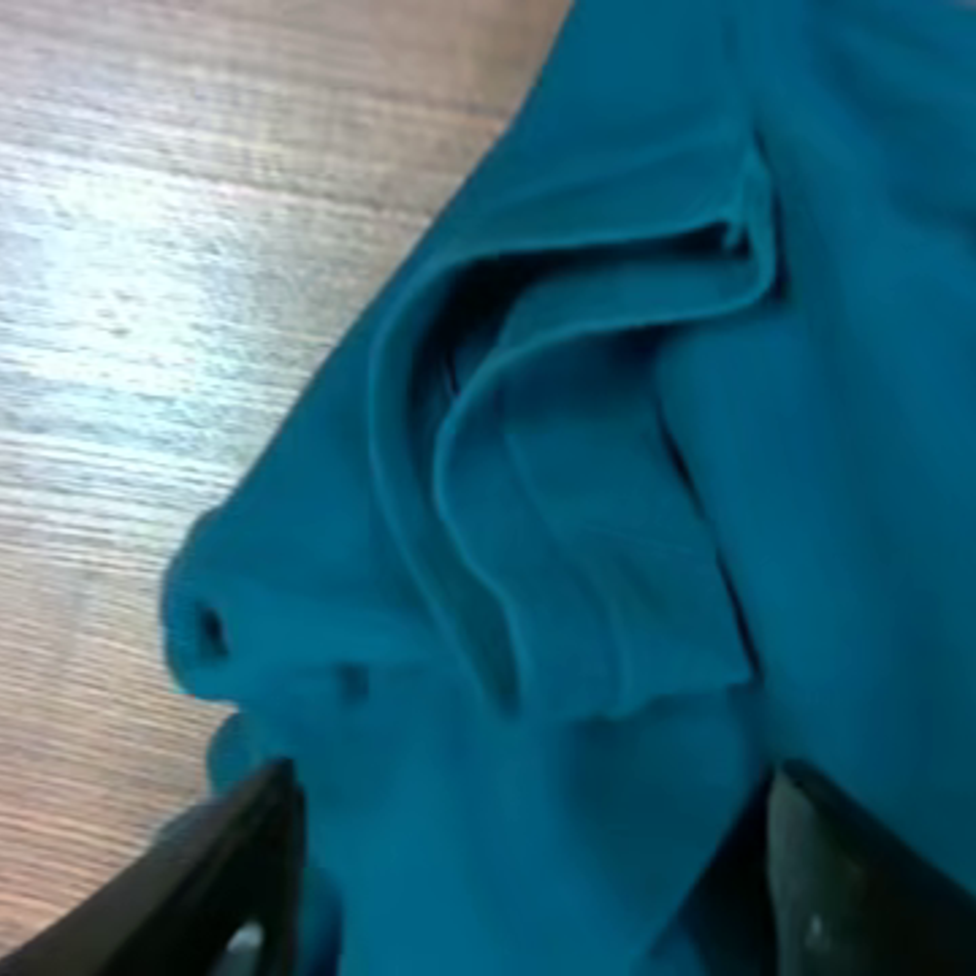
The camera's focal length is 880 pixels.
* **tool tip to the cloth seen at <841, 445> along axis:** 4.3 inches
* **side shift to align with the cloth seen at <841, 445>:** right by 2.6 inches
